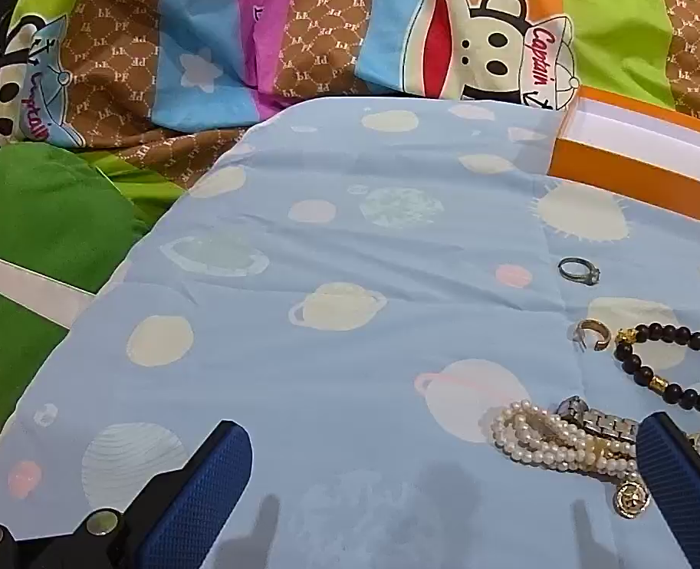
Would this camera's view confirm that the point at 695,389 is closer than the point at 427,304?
Yes

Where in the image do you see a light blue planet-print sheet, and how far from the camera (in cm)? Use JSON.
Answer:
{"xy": [362, 383], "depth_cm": 18.9}

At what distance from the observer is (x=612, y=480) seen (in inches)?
5.56

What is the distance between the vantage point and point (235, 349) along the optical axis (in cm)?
20.7

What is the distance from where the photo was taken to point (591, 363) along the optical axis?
18.5 centimetres

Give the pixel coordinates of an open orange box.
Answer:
(678, 171)

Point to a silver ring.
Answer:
(578, 271)

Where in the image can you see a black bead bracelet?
(688,362)

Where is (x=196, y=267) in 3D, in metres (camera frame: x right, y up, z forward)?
(-0.086, 0.009, 0.254)

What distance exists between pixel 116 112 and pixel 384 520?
0.534 m

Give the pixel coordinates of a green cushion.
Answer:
[26, 260]

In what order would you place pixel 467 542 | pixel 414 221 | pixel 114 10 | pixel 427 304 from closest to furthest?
pixel 467 542
pixel 427 304
pixel 414 221
pixel 114 10

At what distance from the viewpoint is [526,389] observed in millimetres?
178

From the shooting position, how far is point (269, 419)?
177mm

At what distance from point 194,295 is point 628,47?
0.561 meters

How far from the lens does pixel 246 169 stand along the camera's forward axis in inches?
13.41

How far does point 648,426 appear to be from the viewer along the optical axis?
0.093m

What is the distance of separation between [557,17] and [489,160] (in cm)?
29.7

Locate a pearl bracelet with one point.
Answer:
[555, 442]

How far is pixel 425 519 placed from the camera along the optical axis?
141mm

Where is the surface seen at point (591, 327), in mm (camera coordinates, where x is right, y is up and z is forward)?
(113, -21, 201)

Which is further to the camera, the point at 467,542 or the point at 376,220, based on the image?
the point at 376,220

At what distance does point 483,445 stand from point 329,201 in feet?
0.621
